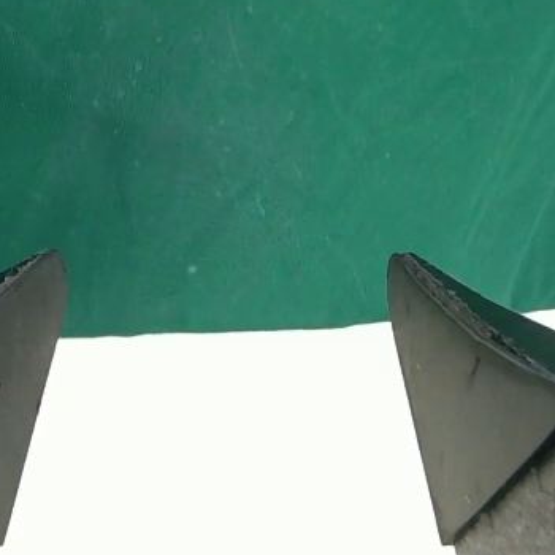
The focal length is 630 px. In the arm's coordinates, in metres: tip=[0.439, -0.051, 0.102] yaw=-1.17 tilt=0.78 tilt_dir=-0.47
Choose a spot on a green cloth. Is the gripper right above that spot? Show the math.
Green cloth: pixel (232, 53)
Spot straight below the gripper: (95, 167)
Error right in the image ≈ 0.055 m
Error up in the image ≈ 0.031 m
Image right, in the arm's axes = (cos(yaw), sin(yaw)) = (cos(-1.17), sin(-1.17)) = (0.390, -0.921)
Image up, in the arm's axes = (-sin(yaw), cos(yaw)) = (0.921, 0.390)
Move = error right × image right + error up × image up = 0.055 × (0.390, -0.921) + 0.031 × (0.921, 0.390) = (0.050, -0.039) m
Target = tip + move = (0.439, -0.051) + (0.050, -0.039) = (0.489, -0.090) m
Distance to move = √(0.050² + (-0.039)²) = 0.063 m
Lined up (within 0.02 m)? 0.063 ≥ 0.02, so no
